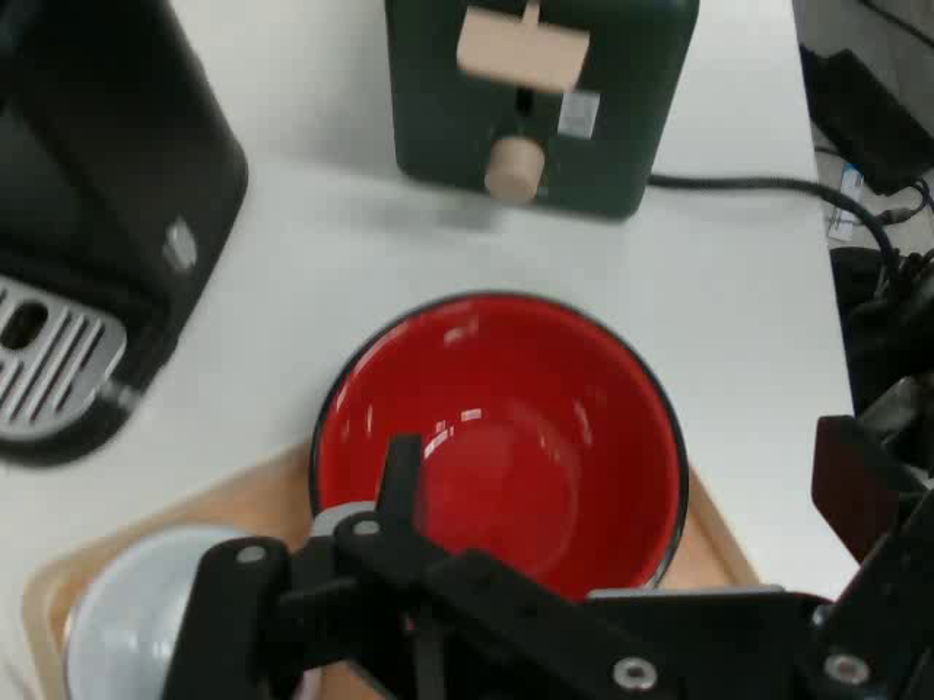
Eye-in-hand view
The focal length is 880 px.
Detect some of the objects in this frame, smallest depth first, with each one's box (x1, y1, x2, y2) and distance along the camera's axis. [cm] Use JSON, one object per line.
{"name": "white bowl", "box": [66, 525, 245, 700], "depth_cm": 35.4}
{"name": "black coffee machine", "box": [0, 0, 247, 464], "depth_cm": 35.8}
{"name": "green toaster", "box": [385, 0, 699, 219], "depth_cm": 39.5}
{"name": "wooden tray", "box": [23, 445, 757, 700], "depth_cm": 41.1}
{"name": "red bowl", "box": [309, 293, 687, 599], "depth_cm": 41.1}

